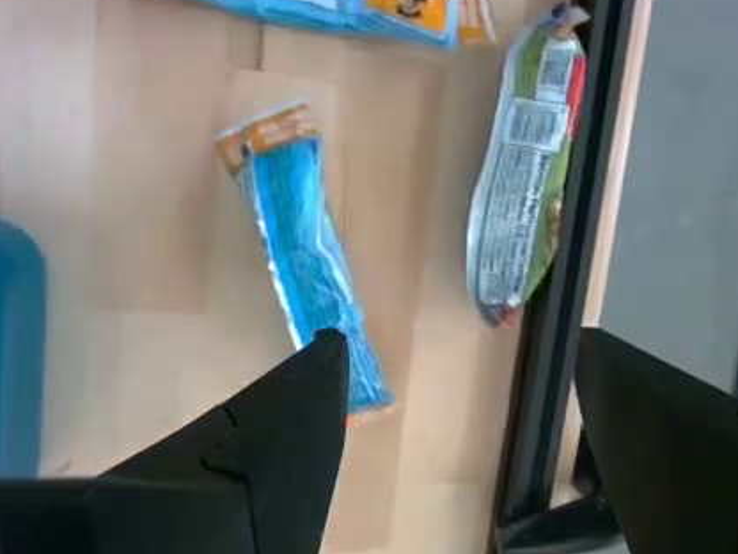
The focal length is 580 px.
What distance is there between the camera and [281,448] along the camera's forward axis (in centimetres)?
6.9

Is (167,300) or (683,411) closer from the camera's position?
(683,411)

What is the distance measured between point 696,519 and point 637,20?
0.237 meters

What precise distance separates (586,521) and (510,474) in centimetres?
4.9

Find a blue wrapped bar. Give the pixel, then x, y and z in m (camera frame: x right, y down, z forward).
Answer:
(306, 249), at (-0.023, -0.010, 0.216)

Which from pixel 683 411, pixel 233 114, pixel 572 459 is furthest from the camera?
pixel 572 459

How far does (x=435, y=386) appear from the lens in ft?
0.918

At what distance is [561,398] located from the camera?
28.7 cm

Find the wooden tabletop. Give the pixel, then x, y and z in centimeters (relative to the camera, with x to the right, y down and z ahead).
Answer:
(123,157), at (-9.3, -4.6, 22.7)

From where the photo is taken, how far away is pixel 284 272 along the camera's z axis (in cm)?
21.6

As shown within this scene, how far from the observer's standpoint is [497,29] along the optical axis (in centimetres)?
24.0

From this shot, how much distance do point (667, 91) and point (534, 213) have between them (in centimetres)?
111.2

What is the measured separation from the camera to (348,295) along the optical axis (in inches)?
8.94

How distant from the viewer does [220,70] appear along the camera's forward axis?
22.3 cm

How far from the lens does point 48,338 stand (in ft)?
0.750

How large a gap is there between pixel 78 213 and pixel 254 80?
84 mm

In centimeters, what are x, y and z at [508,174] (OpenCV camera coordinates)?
(5.8, -4.2, 23.6)

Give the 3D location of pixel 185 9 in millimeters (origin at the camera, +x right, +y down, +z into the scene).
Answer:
(-67, -98, 215)

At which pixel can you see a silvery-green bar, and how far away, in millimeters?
[526,169], 234 millimeters

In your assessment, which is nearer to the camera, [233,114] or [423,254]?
[233,114]
